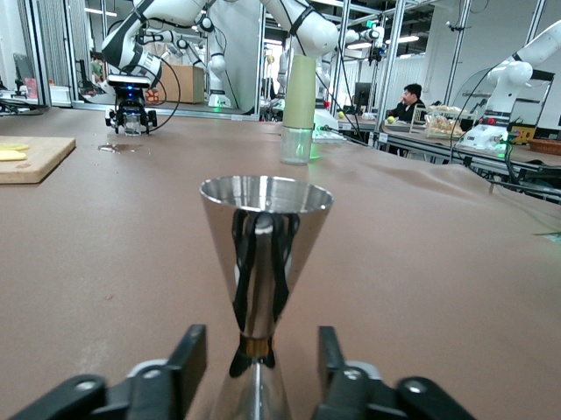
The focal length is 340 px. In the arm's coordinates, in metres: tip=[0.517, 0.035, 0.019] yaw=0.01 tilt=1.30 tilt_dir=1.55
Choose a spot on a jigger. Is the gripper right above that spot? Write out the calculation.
Jigger: at (263, 262)
Spot straight below the gripper: (262, 341)
Error right in the image ≈ 0.000 m
Error up in the image ≈ -0.028 m (measured parallel to the ground, though from here the point appears above the landing spot)
Image right, in the arm's axes = (cos(yaw), sin(yaw)) = (cos(0.01), sin(0.01)) = (1.000, 0.010)
Image up, in the arm's axes = (-sin(yaw), cos(yaw)) = (-0.010, 1.000)
Move = error right · image right + error up · image up = 0.000 · (1.000, 0.010) + (-0.028) · (-0.010, 1.000) = (0.000, -0.028) m
Target = tip + move = (0.517, 0.035) + (0.000, -0.028) = (0.517, 0.007) m
Distance to move = √(0.000² + (-0.028)²) = 0.028 m
Lined up (within 0.02 m)? 0.028 ≥ 0.02, so no
